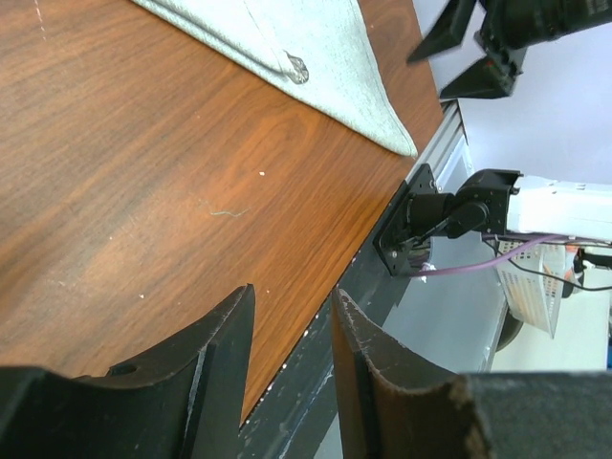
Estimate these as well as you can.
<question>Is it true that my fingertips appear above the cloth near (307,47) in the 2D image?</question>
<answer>No.</answer>
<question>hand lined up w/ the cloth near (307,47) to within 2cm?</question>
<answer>No.</answer>
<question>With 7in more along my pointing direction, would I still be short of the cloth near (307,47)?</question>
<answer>Yes.</answer>
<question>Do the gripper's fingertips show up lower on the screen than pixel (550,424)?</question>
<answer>No.</answer>
